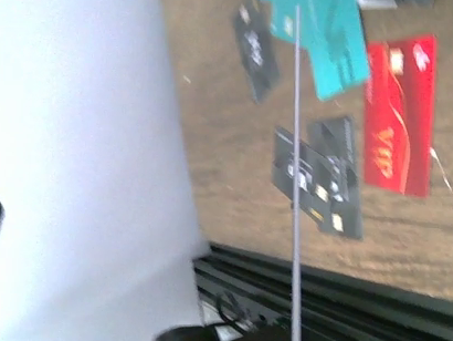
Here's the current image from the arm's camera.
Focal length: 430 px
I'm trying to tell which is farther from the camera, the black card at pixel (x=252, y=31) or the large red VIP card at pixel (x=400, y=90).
For the black card at pixel (x=252, y=31) versus the large red VIP card at pixel (x=400, y=90), the deeper object is the black card.
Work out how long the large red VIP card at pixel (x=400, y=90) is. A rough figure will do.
The longest measurement of the large red VIP card at pixel (x=400, y=90) is around 0.09 m.
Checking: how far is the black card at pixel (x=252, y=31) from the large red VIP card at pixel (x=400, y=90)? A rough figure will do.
distance from the black card at pixel (x=252, y=31) to the large red VIP card at pixel (x=400, y=90) is roughly 0.18 m
